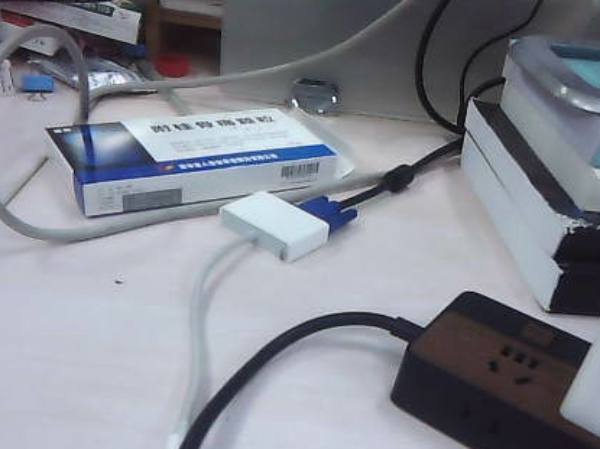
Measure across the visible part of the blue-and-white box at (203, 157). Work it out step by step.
Actual span: about 18.5 cm
Endpoints: (71, 172), (326, 145)
Apparent span = sqrt((326 - 71)^2 + (172 - 145)^2) = 256 px
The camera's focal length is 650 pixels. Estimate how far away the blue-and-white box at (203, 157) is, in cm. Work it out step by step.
Distance = focal length * actual span / apparent span = 650 * 18.5 / 256 = 47.0 cm
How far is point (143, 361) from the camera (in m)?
0.313
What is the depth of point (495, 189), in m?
0.467
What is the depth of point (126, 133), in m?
0.466
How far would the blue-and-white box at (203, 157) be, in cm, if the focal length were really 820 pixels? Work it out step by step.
Distance = focal length * actual span / apparent span = 820 * 18.5 / 256 = 59.3 cm
